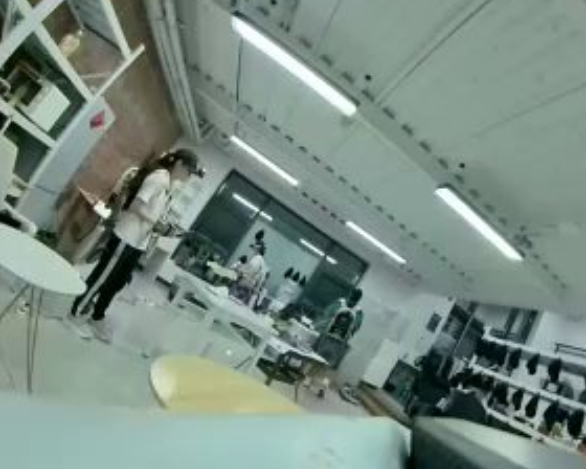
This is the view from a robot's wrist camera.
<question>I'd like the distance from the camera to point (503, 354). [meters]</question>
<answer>Estimated at 2.960 meters.</answer>
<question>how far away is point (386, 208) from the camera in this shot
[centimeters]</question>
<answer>467.0 centimeters.</answer>
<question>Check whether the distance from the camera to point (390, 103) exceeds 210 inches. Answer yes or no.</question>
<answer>No.</answer>
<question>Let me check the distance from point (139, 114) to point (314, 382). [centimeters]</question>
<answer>That's roughly 449.7 centimeters.</answer>
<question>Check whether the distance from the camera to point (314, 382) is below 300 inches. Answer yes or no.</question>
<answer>Yes.</answer>
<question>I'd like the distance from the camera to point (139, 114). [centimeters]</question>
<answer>Point (139, 114) sits about 443.8 centimeters away.</answer>
